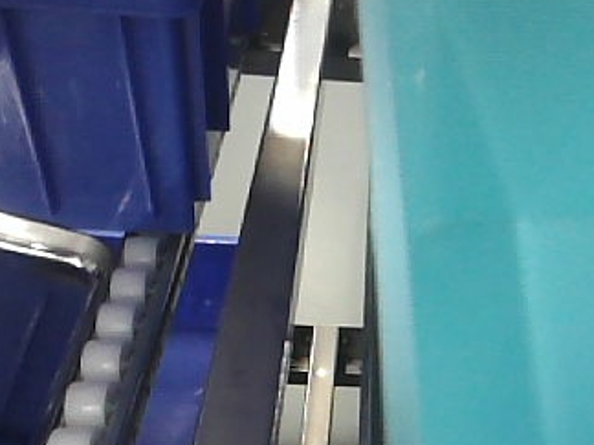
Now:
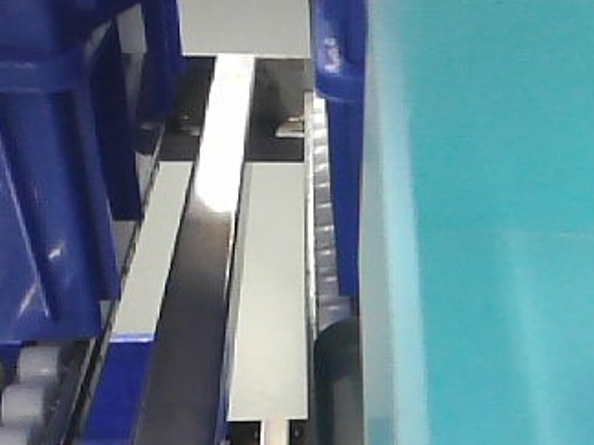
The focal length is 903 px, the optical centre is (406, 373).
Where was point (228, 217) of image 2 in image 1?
[304, 132]
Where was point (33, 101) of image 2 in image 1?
[154, 25]
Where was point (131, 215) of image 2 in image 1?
[220, 125]
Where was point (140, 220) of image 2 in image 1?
[226, 129]
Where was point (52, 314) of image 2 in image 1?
[154, 210]
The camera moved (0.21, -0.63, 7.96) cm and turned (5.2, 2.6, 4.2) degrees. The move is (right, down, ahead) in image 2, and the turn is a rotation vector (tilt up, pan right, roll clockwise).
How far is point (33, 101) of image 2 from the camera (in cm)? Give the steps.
Match in image 1: (154, 25)
Lens distortion: small
Corrected for the turn = (154, 25) rotated by (-5.2, -2.6, -4.2) degrees = (96, 132)
Shift in x = 96 − 33 = 63 px
Pixels from centre = 96 − 406 = -310 px
Depth = (focal length × move right − pixels from centre × move ahead) / shift = (903 × 0.21 − (-310) × 7.96) / 63 = (189.63 − (-2467.6)) / 63 = 2657.23 / 63 = 42.2 cm
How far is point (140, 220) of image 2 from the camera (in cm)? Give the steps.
Match in image 1: (226, 129)
Lens distortion: small
Corrected for the turn = (226, 129) rotated by (-5.2, -2.6, -4.2) degrees = (173, 228)
Shift in x = 173 − 140 = 33 px
Pixels from centre = 173 − 406 = -233 px
Depth = (focal length × move right − pixels from centre × move ahead) / shift = (903 × 0.21 − (-233) × 7.96) / 33 = (189.63 − (-1854.68)) / 33 = 2044.31 / 33 = 61.9 cm
